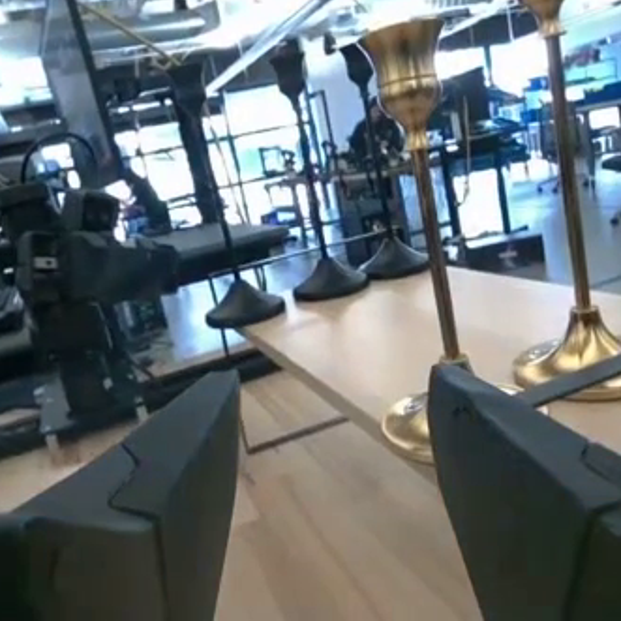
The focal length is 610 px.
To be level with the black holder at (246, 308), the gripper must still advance 36.2 centimeters.
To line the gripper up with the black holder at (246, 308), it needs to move 4.0 centimeters left.
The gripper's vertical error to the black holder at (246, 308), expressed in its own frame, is 13.8 centimeters down.
